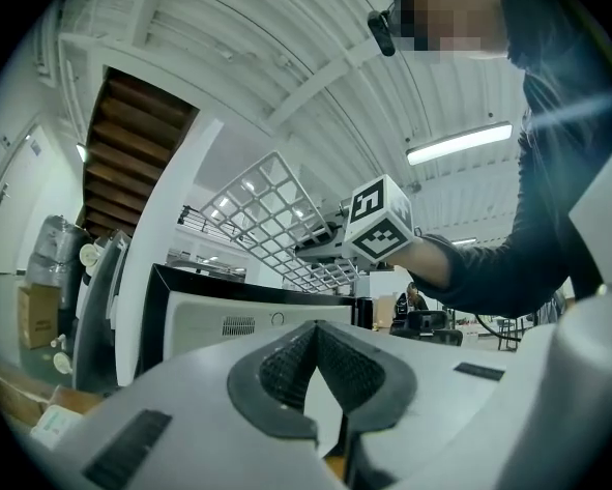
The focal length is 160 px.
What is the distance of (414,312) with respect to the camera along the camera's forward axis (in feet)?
3.207

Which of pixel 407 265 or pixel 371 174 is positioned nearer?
pixel 407 265

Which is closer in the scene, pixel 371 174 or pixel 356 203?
pixel 356 203

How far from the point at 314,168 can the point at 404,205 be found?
193.9 centimetres

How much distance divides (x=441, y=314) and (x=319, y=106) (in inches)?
84.25

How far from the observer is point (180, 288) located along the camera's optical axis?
0.432ft

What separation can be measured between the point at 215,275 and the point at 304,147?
68.29 inches

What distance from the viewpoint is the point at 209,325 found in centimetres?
31.1

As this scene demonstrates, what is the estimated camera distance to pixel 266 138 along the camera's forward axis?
4.672 ft

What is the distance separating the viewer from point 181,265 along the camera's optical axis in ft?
3.695

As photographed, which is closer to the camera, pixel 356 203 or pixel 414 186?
pixel 356 203

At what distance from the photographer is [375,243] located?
7.10 inches

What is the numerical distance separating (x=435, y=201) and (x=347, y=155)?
6.133ft

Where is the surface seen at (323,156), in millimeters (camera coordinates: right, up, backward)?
(227, 1173, -1908)

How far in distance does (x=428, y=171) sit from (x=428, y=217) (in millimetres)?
1383

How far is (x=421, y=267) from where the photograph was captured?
21.3cm

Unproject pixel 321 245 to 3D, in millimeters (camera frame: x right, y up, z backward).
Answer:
(25, 0, -245)

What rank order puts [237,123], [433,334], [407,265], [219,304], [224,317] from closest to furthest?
[219,304], [407,265], [224,317], [433,334], [237,123]

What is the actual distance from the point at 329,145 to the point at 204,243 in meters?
5.746

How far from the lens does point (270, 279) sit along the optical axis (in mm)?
1160

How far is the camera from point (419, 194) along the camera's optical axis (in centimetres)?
198.8

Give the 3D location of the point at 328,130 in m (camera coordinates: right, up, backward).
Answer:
(0.248, 1.309, -1.529)

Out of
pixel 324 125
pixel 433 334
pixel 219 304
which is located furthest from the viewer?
pixel 324 125
